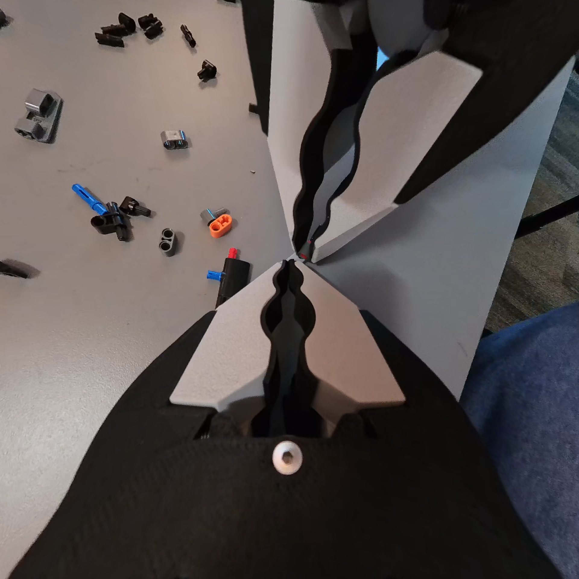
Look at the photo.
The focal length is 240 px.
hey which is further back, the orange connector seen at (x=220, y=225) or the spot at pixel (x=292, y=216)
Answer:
The orange connector seen at (x=220, y=225).
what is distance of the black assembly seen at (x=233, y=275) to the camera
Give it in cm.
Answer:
Approximately 14.4cm.
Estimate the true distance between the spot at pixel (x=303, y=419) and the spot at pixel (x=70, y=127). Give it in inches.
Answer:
Approximately 9.0in.
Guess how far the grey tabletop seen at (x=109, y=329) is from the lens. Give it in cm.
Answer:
Approximately 12.9cm.
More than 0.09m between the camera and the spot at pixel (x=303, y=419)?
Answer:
Yep.
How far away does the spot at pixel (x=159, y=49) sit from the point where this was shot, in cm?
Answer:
Approximately 18.3cm.
